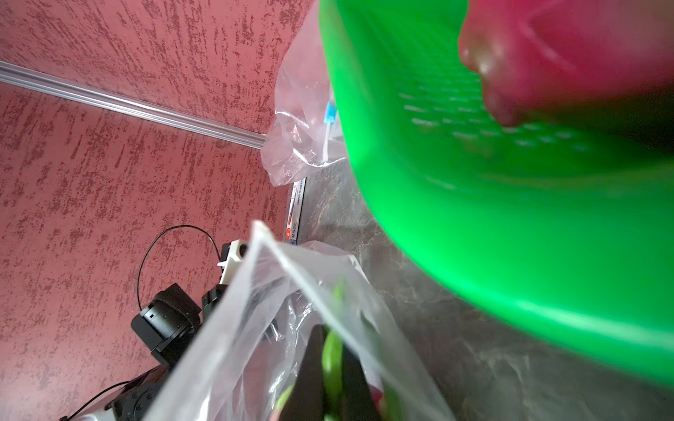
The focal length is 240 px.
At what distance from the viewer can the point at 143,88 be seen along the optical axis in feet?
1.93

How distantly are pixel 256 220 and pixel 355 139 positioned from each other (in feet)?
2.29

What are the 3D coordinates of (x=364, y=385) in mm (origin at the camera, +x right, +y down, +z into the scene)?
(9, 46, 65)

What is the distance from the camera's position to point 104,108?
24.58 inches

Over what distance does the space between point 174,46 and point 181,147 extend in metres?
0.29

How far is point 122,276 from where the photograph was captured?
57.6 cm

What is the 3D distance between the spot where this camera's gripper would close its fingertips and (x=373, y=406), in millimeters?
38

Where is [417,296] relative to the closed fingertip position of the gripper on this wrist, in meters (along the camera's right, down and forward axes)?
(0.061, 0.011, 0.077)

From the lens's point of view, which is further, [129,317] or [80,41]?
[129,317]

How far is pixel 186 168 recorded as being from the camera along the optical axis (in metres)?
0.68

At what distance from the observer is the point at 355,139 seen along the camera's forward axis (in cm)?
7.8

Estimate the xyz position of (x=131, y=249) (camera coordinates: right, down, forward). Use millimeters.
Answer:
(-508, 102, 593)

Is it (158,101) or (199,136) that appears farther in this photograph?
(199,136)

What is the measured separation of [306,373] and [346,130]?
75mm

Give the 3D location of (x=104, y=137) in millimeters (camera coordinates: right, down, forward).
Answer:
(-597, -166, 614)

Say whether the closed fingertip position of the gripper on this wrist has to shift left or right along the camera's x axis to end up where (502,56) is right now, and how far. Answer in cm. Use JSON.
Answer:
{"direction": "right", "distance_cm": 4.2}

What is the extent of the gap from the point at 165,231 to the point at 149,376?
391 mm

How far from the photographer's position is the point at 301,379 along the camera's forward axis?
0.07 meters

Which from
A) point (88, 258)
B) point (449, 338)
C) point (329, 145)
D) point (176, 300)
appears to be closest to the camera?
point (449, 338)

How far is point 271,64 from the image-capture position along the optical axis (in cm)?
48.6

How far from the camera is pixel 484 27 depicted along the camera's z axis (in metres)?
0.06

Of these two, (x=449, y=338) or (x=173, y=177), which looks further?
(x=173, y=177)

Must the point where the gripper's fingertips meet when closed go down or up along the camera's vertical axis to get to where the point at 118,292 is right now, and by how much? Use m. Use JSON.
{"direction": "down", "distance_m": 0.144}

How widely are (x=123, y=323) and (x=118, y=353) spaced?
0.201 feet

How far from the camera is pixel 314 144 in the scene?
28.8cm

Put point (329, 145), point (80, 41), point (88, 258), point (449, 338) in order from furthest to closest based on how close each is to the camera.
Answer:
1. point (88, 258)
2. point (80, 41)
3. point (329, 145)
4. point (449, 338)

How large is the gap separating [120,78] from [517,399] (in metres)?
0.83
